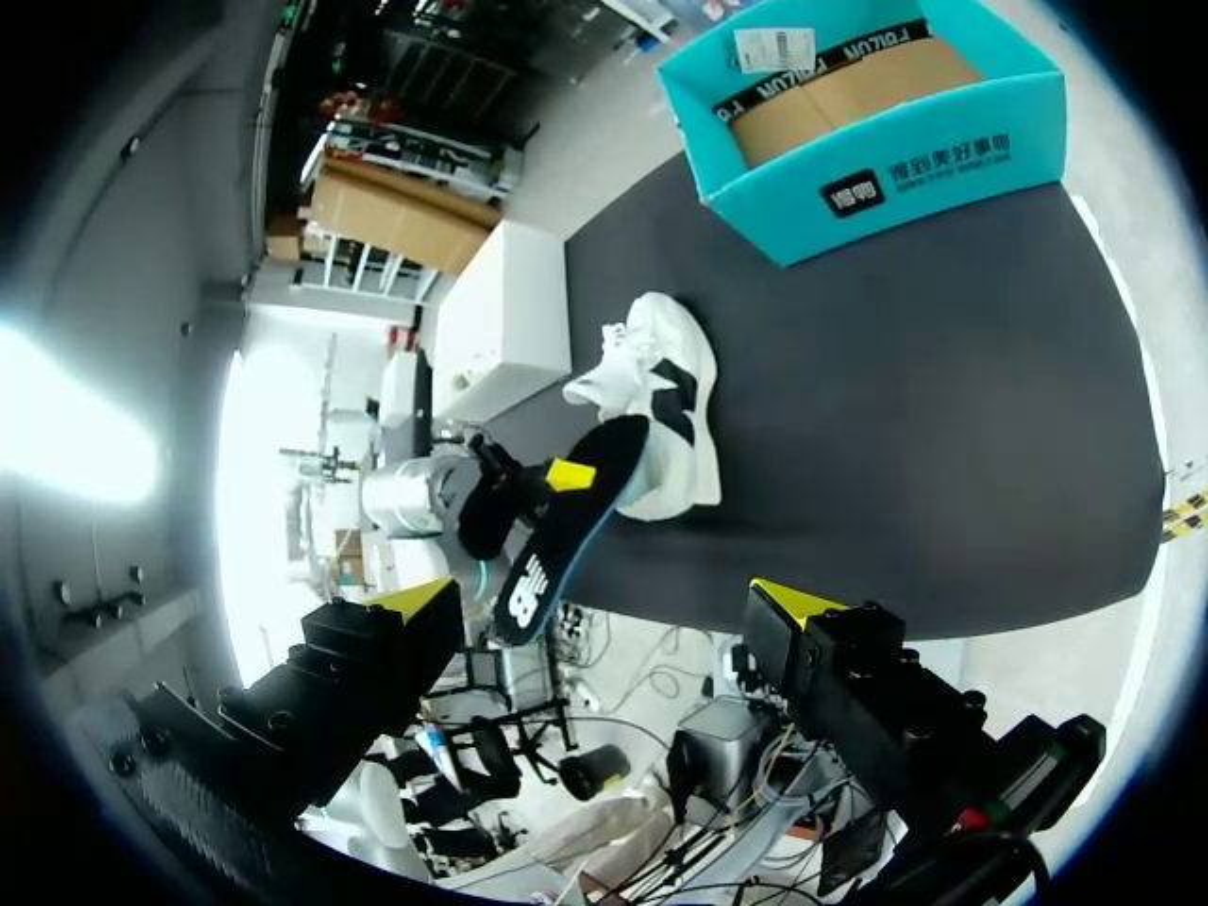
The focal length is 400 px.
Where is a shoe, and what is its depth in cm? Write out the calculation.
Position in the image: (655, 372)
Endpoints: (615, 324), (701, 505)
Size in the image = sqrt((701 - 615)^2 + (505 - 324)^2) = 200 px
Real size: about 24.6 cm
Distance from the camera = focal length * real size / size in the image = 400 * 24.6 / 200 = 49.2 cm
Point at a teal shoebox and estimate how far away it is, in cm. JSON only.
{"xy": [861, 184], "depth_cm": 24.0}
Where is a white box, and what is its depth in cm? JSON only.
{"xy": [501, 321], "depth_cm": 61.4}
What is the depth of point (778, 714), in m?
0.914
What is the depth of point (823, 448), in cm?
36.3
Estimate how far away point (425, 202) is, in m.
2.750
